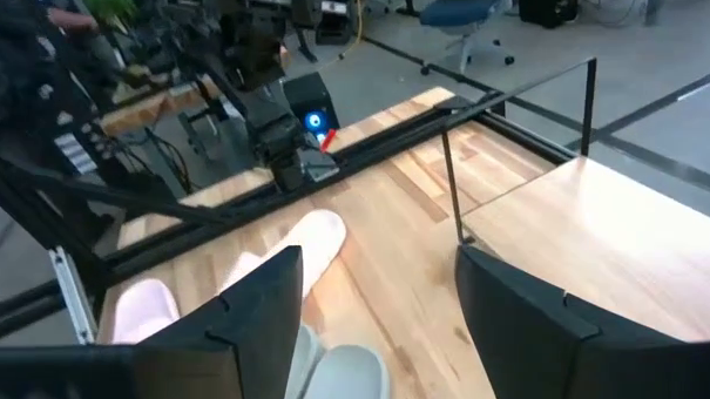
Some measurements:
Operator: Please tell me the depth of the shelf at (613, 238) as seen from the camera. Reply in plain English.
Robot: Relative to the camera, the shelf at (613, 238) sits at a depth of 40.2 centimeters.
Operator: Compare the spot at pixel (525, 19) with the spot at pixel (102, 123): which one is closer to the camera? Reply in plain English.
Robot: In the depth comparison of the spot at pixel (525, 19) and the spot at pixel (102, 123), the closer one is the spot at pixel (102, 123).
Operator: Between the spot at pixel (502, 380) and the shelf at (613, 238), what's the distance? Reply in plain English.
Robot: Measured in 3D, the distance from the spot at pixel (502, 380) to the shelf at (613, 238) is 40.1 centimeters.
